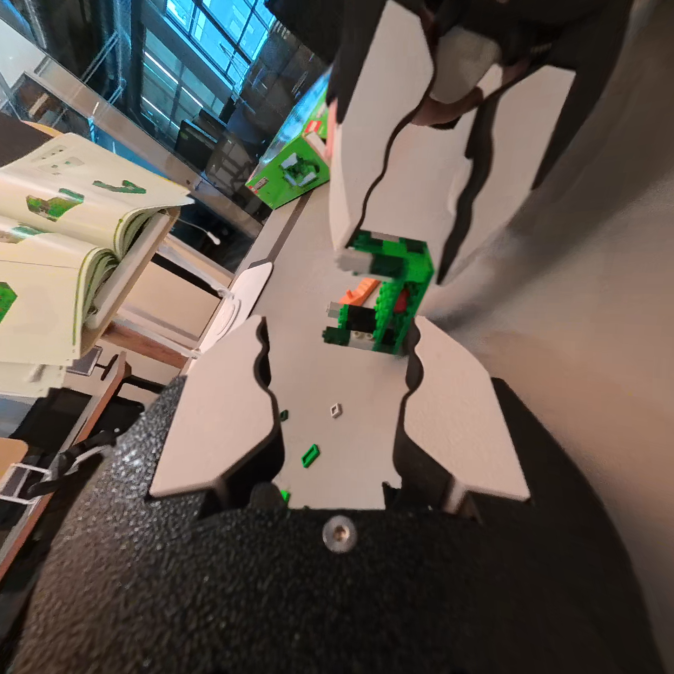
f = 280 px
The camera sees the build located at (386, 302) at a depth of 16 cm.
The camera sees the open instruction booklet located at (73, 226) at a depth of 34 cm.
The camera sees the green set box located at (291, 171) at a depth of 48 cm.
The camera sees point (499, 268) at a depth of 17 cm.
